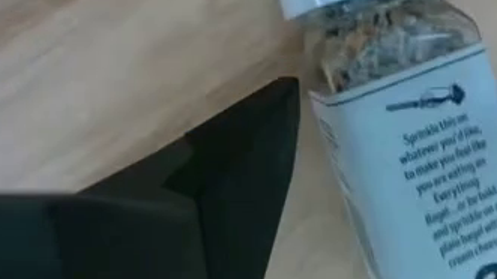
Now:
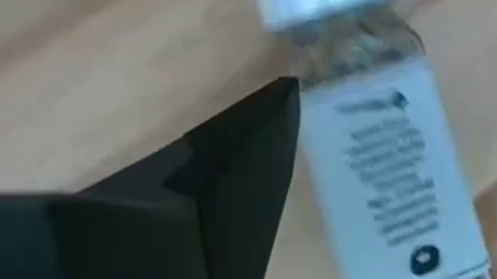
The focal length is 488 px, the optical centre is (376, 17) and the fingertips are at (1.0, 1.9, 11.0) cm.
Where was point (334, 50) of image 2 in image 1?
[374, 37]
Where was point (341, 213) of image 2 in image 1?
[396, 231]
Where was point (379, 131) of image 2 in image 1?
[435, 131]
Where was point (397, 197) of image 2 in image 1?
[457, 208]
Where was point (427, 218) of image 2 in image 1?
[491, 231]
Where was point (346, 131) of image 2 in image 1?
[397, 133]
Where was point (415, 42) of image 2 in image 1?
[469, 27]
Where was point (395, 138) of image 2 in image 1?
[453, 139]
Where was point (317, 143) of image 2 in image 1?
[366, 148]
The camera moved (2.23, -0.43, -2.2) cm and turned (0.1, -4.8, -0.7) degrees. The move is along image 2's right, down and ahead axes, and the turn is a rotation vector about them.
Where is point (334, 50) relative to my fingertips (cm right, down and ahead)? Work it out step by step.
Match in image 1: (374, 37)
Lens distortion: small
Corrected for the turn = (374, 37) rotated by (-0.1, 4.8, 0.7) degrees = (415, 38)
Disparity in x = 415 - 334 = 81 px
Pixels from centre = 415 - 376 = 39 px
Depth = (focal length × move right - pixels from centre × move ahead) / disparity = (488 × 2.23 - 39 × (-2.2)) / 81 = (1088.24 - (-85.8)) / 81 = 1174.04 / 81 = 14.5 cm
Right of the camera = (x - centre x) × depth / focal length = (334 - 376) × 14.5 / 488 = -1.2 cm
Down from the camera = (y - centre y) × depth / focal length = (50 - 17) × 14.5 / 488 = 1.0 cm
Offset = (right, down, depth) - fingertips = (-1.2, 1.0, 14.5) - (1.0, 1.9, 11.0) = (-2.2, -0.9, 3.5) cm
Between the fingers? no
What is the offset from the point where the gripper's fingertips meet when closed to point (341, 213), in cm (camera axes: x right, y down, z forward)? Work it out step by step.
Match in image 1: (396, 231)
Lens distortion: small
Corrected for the turn = (396, 231) rotated by (-0.1, 4.8, 0.7) degrees = (435, 234)
Disparity in x = 435 - 341 = 94 px
Pixels from centre = 435 - 376 = 59 px
Depth = (focal length × move right - pixels from centre × move ahead) / disparity = (488 × 2.23 - 59 × (-2.2)) / 94 = (1088.24 - (-129.8)) / 94 = 1218.04 / 94 = 13.0 cm
Right of the camera = (x - centre x) × depth / focal length = (341 - 376) × 13.0 / 488 = -0.9 cm
Down from the camera = (y - centre y) × depth / focal length = (213 - 17) × 13.0 / 488 = 5.2 cm
Offset = (right, down, depth) - fingertips = (-0.9, 5.2, 13.0) - (1.0, 1.9, 11.0) = (-1.9, 3.3, 2.0) cm
Between the fingers? no
